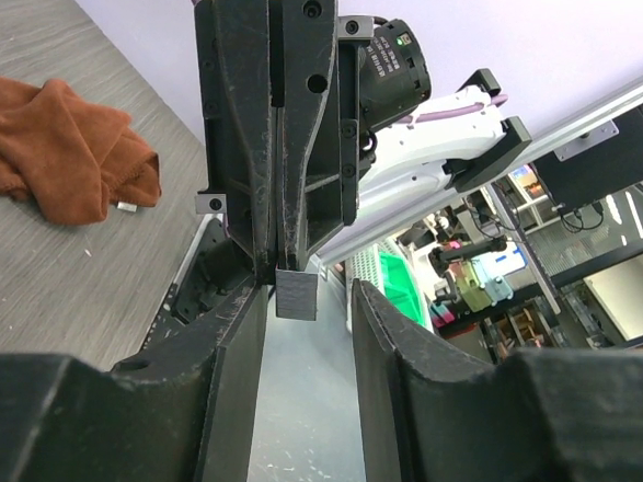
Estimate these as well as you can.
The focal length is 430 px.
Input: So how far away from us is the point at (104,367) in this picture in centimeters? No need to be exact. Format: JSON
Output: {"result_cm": 39}
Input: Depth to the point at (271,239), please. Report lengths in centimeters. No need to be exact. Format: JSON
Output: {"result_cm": 13}
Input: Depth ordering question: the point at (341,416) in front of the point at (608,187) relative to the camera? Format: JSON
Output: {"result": true}
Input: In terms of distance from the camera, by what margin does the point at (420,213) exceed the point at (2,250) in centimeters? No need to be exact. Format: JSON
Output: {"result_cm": 47}
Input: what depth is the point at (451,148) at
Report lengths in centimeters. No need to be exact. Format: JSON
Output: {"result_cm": 41}
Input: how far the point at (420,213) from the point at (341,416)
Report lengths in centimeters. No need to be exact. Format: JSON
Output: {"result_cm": 39}
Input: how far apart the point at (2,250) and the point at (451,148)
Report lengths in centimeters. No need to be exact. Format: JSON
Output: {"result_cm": 41}
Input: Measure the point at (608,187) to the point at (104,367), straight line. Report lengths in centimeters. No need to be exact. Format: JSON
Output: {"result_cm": 96}
